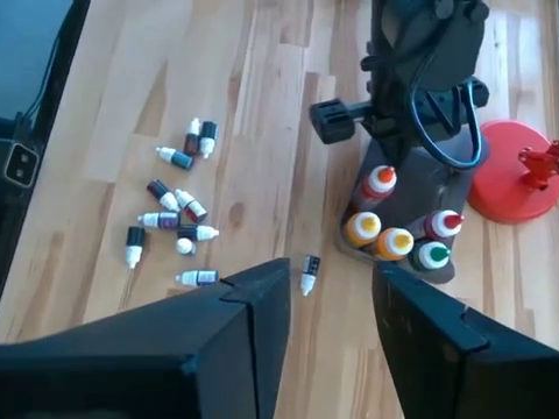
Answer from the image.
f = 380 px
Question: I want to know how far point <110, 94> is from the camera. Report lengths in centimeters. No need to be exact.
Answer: about 51 cm

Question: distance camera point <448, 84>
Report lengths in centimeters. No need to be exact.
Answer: about 28 cm

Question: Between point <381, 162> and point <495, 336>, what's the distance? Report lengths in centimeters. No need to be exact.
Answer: about 44 cm

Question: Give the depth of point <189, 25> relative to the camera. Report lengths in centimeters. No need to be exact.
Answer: about 55 cm

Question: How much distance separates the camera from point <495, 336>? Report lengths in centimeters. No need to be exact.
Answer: about 6 cm

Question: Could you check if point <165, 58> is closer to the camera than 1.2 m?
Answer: yes

